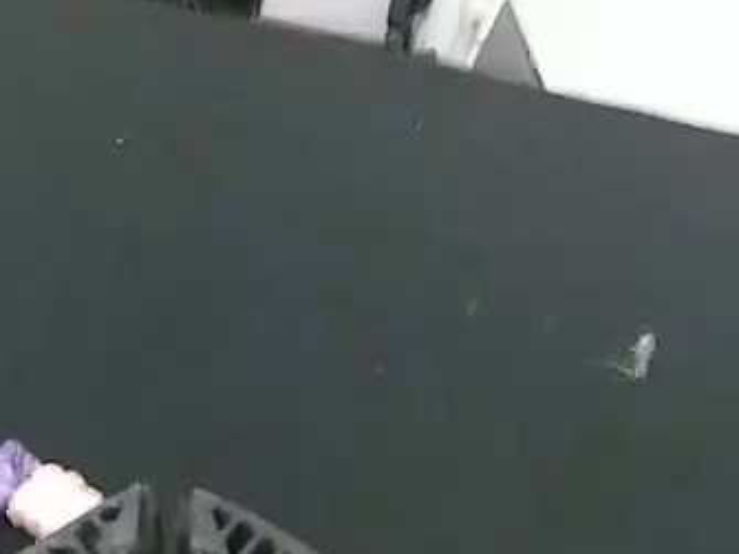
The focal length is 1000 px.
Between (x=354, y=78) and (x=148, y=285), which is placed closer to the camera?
(x=148, y=285)

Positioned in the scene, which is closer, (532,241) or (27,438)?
(27,438)

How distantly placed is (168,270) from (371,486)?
0.294 feet

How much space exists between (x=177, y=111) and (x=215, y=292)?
0.085m

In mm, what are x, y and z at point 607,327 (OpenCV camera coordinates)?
(75, 17, 330)

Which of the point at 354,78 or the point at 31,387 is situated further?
the point at 354,78

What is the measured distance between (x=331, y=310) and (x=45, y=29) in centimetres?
15.7

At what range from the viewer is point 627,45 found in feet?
3.531

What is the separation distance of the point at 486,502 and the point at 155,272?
0.115m

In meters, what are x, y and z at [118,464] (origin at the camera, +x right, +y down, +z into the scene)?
(-0.063, 0.047, 0.245)

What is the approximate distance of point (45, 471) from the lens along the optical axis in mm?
238

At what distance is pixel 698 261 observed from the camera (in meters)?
0.366

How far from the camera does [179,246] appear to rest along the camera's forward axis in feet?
0.997

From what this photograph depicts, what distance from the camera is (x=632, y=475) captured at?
0.290 metres

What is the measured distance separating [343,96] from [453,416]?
0.481 ft

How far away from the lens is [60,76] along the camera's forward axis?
34.4 centimetres

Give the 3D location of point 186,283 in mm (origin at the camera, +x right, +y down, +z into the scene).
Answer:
(-54, 2, 294)

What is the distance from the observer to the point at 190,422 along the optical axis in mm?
260

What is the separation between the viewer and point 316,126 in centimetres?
36.4

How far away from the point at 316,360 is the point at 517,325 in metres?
0.070

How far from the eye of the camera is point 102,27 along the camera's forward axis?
0.370m
